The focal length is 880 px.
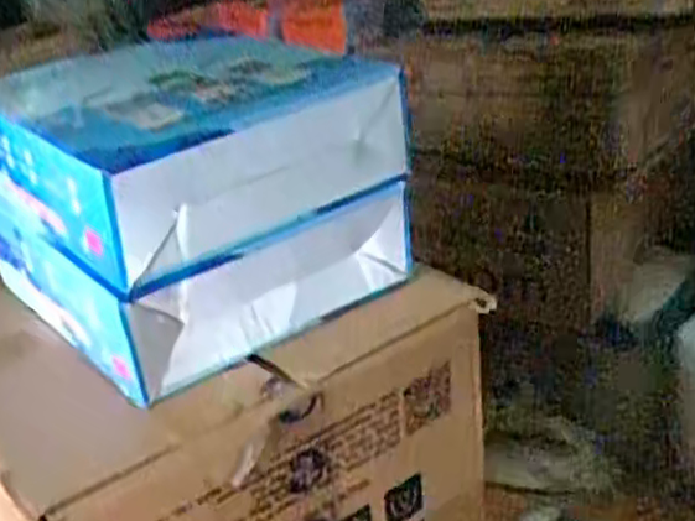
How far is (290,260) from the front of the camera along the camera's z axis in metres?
0.604

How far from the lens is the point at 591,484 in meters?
1.511

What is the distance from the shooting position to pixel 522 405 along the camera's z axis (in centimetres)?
140.2

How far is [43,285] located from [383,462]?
27.3 centimetres

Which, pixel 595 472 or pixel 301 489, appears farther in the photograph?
pixel 595 472

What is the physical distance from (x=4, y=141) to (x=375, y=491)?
1.178ft

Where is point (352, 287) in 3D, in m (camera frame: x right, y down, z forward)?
(0.004, 0.019, 0.628)

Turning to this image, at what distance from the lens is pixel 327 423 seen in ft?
1.823

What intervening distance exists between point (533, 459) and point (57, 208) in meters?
1.120

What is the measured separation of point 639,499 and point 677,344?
0.266 meters

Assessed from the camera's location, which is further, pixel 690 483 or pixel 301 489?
pixel 690 483

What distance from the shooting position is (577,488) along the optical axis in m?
1.530

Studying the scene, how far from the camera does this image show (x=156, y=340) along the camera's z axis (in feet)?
1.794

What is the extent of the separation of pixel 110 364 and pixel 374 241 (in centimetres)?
19.6

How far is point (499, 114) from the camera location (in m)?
0.512

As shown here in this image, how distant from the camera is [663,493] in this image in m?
1.447

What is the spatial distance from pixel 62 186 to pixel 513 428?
107.2 centimetres

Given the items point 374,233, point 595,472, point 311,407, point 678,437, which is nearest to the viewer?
point 311,407

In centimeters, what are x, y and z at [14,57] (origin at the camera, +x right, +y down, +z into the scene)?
(-39.1, -23.9, 103.4)

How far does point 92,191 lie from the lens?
1.644 ft

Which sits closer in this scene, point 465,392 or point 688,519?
point 465,392

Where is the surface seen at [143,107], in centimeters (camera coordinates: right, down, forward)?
(-14.0, -10.5, 60.2)

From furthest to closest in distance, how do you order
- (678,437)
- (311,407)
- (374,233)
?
(678,437), (374,233), (311,407)
